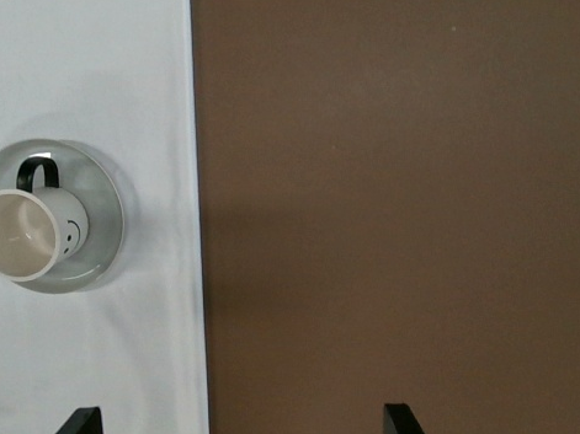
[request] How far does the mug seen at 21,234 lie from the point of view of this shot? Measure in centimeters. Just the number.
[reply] 54
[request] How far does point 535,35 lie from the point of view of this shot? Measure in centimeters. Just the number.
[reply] 52
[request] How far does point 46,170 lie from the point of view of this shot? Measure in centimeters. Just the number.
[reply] 53
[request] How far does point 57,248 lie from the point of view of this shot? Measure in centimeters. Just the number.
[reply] 47
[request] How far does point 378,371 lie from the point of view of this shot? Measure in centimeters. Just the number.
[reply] 58
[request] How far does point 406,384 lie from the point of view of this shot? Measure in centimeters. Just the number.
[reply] 58
